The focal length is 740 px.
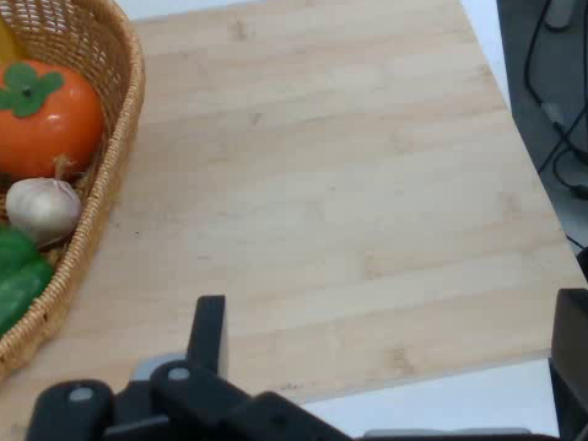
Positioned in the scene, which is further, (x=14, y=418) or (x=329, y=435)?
(x=14, y=418)

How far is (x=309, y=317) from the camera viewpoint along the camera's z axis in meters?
0.485

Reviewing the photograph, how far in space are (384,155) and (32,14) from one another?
1.012ft

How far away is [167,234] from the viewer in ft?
1.717

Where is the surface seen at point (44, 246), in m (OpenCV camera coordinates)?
(-0.170, 0.018, 0.502)

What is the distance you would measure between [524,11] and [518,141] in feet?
4.933

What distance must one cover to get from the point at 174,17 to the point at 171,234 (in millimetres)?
226

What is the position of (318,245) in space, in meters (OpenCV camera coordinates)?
(0.017, 0.017, 0.517)

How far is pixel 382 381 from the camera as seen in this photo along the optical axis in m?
0.461

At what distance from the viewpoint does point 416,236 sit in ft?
1.708

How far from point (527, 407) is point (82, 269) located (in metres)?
0.286

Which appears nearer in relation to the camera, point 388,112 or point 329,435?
point 329,435

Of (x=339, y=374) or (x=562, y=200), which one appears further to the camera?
(x=562, y=200)

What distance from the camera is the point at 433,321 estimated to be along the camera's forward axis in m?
0.483

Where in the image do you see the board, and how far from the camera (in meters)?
(328, 181), 0.549 meters

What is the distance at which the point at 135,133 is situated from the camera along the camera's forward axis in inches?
21.31

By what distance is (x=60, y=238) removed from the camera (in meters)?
0.504

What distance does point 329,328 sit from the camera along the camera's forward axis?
1.576 ft

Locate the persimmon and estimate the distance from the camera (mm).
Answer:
[33,120], 492 mm

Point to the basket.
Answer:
(106, 156)
